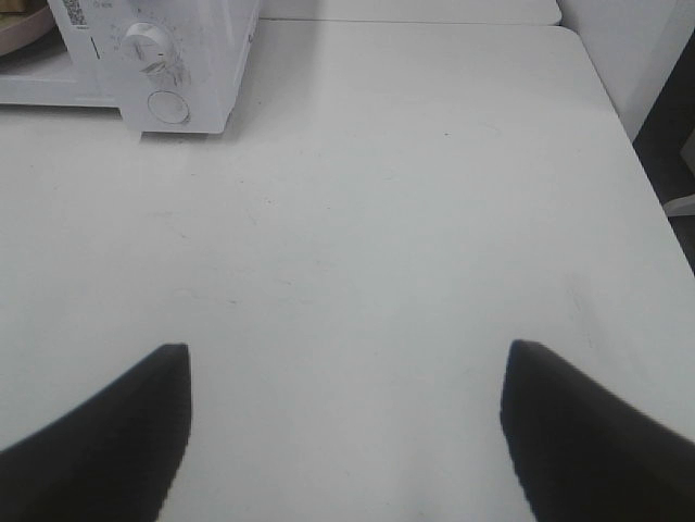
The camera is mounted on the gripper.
[request] How far away does the point at (577, 164) sit from the point where this was shot (cm)?
[reply] about 52.4 centimeters
[request] Which is farther away in this picture, the point at (645, 421) or the point at (611, 153)?
[reply] the point at (611, 153)
[request] How far is the point at (2, 282) to the point at (577, 164) (cm)?
[reply] about 50.9 centimeters
[request] Which is nearer in depth, the point at (2, 282) or the point at (269, 73)?
[reply] the point at (2, 282)
[request] Please report the distance between the lens and the point at (17, 99). Answer in cm.
[reply] about 50.4 centimeters
[request] What's the distance to the point at (450, 240) from the camera position (cm)?
[reply] about 45.8 centimeters
[request] So how far is the point at (645, 421) from the point at (17, 99) (cm)?
[reply] about 56.7 centimeters
